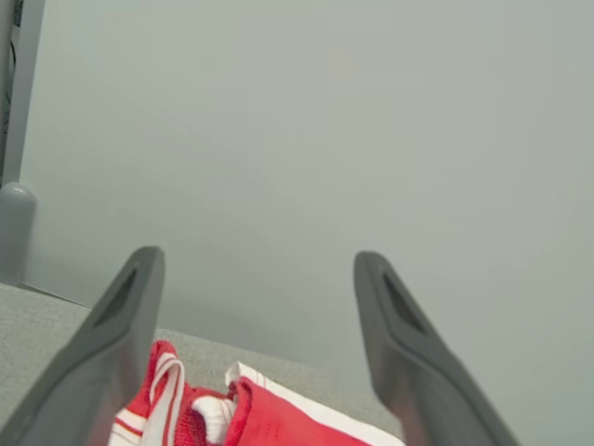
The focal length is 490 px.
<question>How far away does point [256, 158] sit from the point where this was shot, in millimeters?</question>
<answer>522 mm.</answer>
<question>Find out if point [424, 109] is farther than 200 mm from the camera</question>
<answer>Yes.</answer>
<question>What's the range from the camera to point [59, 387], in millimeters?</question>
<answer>69 mm.</answer>
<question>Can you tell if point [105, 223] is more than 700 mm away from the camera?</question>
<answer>No.</answer>
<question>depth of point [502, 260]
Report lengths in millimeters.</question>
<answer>628 mm.</answer>
